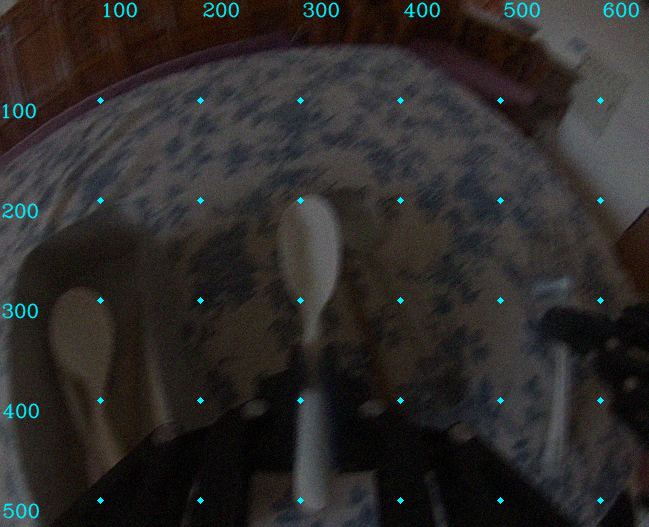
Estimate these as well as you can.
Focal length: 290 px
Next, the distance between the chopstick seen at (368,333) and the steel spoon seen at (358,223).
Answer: Roughly 0.081 meters.
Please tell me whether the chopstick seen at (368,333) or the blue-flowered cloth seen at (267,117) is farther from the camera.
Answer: Looks like the blue-flowered cloth.
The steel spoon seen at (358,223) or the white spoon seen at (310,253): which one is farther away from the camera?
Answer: I'd go with the steel spoon.
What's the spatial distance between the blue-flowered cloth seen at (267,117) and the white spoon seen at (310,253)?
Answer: Approximately 0.221 meters.
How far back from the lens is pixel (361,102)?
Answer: 0.320 meters or so.
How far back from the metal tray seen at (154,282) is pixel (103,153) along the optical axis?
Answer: I'd say 0.133 meters.
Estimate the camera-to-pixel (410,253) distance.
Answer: The camera is 0.203 meters from pixel (410,253).
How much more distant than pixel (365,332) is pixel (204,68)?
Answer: That's about 0.231 meters.
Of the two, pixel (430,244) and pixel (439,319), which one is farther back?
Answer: pixel (430,244)
